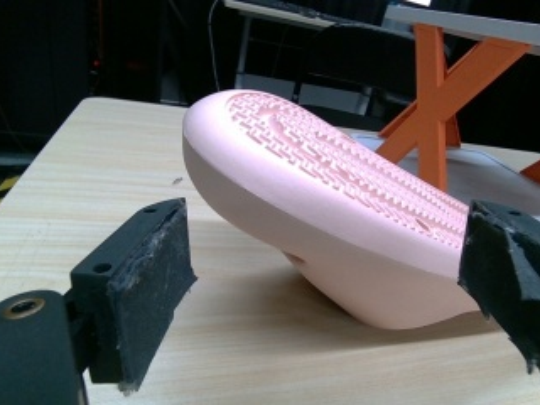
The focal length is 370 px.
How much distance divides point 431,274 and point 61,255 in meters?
0.197

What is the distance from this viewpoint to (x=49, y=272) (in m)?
0.203

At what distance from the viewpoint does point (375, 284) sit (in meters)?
0.153

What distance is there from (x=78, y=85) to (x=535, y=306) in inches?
63.80

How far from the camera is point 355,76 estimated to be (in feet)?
3.758

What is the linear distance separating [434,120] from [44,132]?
1.510 m

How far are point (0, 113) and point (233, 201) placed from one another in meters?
1.584

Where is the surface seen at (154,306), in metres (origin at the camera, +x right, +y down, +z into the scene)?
(-0.025, 0.022, 0.080)

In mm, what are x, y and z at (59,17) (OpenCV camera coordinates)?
(-721, -637, 1296)

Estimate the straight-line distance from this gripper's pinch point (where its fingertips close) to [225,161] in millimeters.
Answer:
47

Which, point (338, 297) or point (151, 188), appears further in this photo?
point (151, 188)

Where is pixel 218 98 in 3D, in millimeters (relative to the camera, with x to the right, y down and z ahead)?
(-23, -46, 164)

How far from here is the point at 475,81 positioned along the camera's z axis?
11.23 inches

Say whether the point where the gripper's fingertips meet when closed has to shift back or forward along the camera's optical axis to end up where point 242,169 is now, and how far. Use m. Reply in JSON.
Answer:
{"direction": "forward", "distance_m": 0.021}

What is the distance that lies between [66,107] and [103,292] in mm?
1599

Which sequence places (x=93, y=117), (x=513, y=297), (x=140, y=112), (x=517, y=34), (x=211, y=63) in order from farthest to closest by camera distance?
(x=211, y=63) → (x=140, y=112) → (x=93, y=117) → (x=517, y=34) → (x=513, y=297)

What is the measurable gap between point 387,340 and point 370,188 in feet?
0.329

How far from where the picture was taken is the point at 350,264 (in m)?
0.143

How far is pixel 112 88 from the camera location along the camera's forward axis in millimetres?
1917

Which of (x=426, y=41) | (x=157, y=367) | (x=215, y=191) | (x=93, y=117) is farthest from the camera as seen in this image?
(x=93, y=117)

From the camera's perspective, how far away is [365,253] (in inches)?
5.40

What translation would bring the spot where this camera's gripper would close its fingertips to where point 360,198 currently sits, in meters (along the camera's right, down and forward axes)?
(0.016, -0.008, 0.023)

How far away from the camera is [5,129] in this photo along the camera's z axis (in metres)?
1.392

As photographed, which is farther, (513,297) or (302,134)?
(302,134)

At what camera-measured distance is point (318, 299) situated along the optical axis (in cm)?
21.9

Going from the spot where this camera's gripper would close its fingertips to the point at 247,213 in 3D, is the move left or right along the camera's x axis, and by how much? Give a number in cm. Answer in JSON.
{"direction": "left", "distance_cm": 2.6}

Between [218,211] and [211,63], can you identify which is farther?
[211,63]
